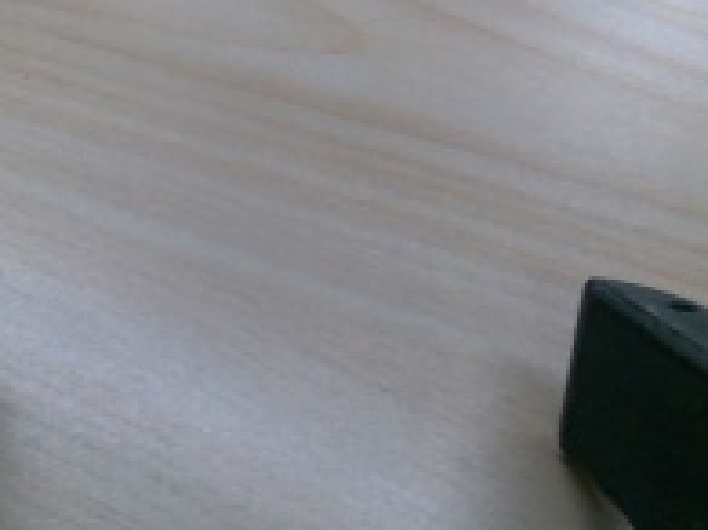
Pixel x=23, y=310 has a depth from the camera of 4.1 in.
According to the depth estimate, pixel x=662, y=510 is 3.3 in from the camera.
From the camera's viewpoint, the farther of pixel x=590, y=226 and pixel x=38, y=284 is pixel x=590, y=226.
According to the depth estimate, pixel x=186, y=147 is 4.8 in from the camera.
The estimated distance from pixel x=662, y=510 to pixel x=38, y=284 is 3.2 in.
